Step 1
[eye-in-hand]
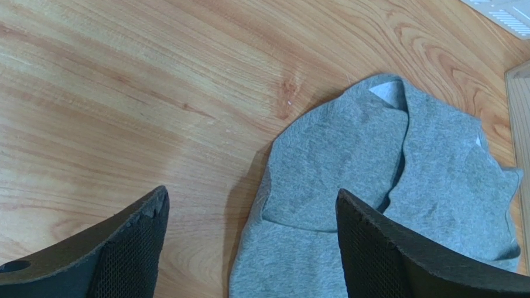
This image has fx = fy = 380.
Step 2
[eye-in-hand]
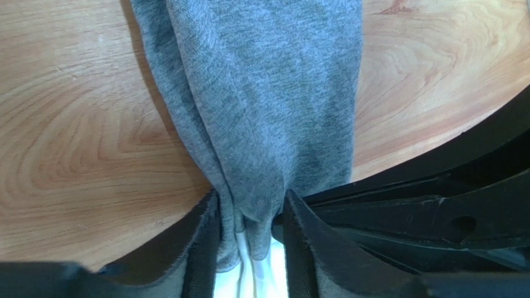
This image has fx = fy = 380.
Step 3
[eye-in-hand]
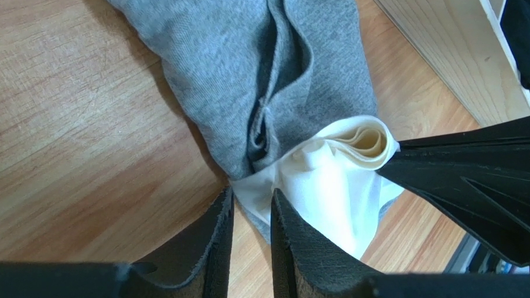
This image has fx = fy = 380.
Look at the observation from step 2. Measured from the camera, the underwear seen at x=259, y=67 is 5.4 inches away.
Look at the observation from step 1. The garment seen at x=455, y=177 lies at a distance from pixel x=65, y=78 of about 12.6 inches.
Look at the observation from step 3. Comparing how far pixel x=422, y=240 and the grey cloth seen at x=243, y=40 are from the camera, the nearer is the grey cloth seen at x=243, y=40.
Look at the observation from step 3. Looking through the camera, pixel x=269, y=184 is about 5.7 inches away.
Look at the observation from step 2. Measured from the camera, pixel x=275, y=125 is 5.7 inches away.
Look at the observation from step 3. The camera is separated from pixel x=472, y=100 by 12.1 inches.
